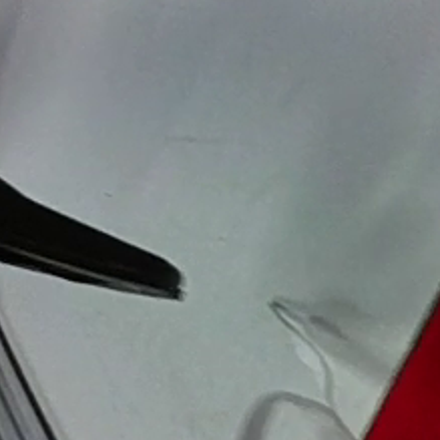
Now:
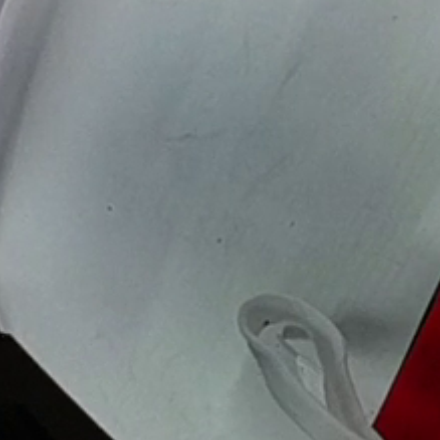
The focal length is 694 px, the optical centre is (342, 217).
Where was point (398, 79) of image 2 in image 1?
[393, 115]
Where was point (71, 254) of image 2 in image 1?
hidden
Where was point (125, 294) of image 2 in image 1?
hidden
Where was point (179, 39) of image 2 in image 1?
[178, 42]
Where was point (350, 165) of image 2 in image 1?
[347, 186]
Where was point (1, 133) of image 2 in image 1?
out of view
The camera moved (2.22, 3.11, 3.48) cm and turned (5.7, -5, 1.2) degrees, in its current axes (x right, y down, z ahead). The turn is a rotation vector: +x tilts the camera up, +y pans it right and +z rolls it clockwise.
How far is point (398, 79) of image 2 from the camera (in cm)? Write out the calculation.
Match in image 1: (393, 115)
Lens distortion: small
Corrected for the turn = (393, 115) rotated by (-5.7, 5, -1.2) degrees = (452, 182)
Parallax in y = 182 − 79 = 103 px
Pixels from centre = 182 − 217 = -35 px
Depth = (focal length × move down − pixels from centre × move ahead) / parallax = (694 × 3.11 − (-35) × 3.48) / 103 = (2158.34 − (-121.8)) / 103 = 2280.14 / 103 = 22.1 cm
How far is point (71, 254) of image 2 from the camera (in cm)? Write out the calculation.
Match in image 1: hidden, so can't triangulate
Depth by eye ≈ 36.3 cm
